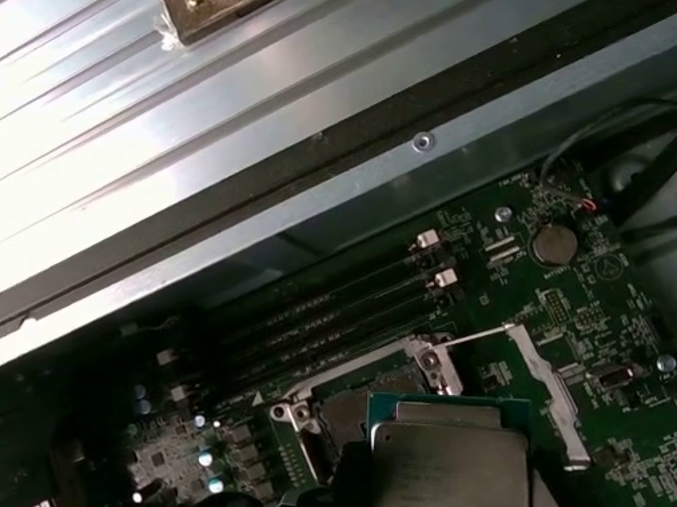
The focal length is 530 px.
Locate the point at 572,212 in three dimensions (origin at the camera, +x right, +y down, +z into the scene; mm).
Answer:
(111, -19, 260)

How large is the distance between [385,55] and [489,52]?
183 millimetres

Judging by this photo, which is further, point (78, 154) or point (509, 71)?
point (78, 154)

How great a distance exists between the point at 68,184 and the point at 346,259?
0.607 ft

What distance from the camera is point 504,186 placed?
26.7cm

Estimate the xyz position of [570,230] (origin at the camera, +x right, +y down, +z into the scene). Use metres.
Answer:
(0.110, -0.011, 0.259)

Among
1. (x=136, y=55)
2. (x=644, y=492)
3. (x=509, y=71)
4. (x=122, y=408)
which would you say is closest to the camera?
(x=509, y=71)

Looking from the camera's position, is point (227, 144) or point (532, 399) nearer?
point (532, 399)

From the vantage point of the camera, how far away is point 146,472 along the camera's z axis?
283mm

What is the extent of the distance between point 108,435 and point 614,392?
0.261 meters

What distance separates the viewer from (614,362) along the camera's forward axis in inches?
9.90

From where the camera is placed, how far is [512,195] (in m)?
0.266

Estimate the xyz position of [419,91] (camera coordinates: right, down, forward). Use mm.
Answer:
(19, -38, 125)

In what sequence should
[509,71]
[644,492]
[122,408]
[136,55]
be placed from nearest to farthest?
1. [509,71]
2. [644,492]
3. [122,408]
4. [136,55]

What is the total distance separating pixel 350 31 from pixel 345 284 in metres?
0.144

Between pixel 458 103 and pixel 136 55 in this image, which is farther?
pixel 136 55

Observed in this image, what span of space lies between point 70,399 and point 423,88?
0.799 feet

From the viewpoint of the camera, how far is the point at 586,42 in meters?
0.119

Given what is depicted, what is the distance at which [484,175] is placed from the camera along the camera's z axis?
0.807 ft

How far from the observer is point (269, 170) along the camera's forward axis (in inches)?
5.05

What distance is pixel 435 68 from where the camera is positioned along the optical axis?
0.947 feet

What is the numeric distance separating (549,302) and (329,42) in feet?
0.601

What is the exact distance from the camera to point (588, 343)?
0.256 meters
